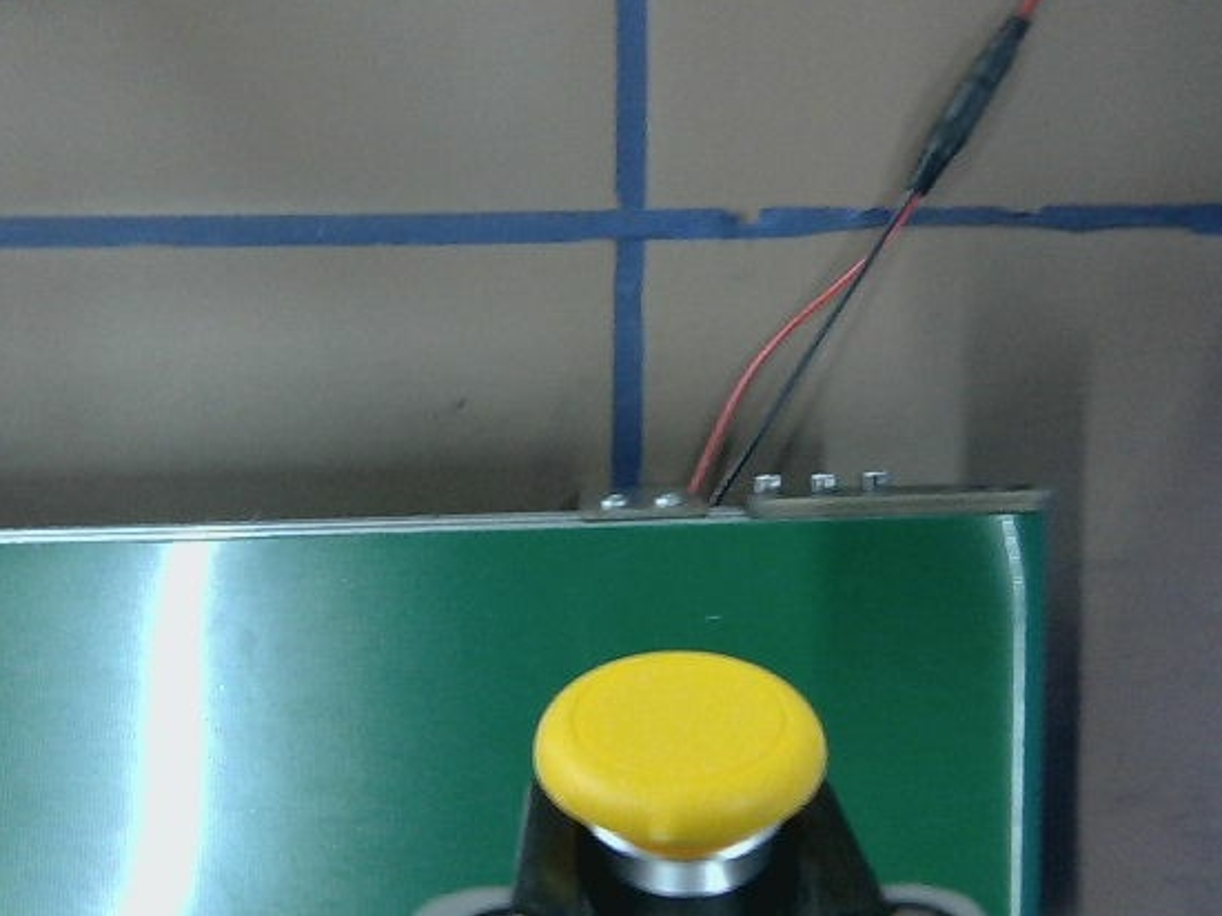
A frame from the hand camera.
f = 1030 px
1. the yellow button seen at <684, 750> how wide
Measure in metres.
The yellow button seen at <684, 750> has a width of 0.04 metres.
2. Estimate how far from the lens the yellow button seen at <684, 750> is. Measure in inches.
Measured from the camera, the yellow button seen at <684, 750> is 5 inches away.
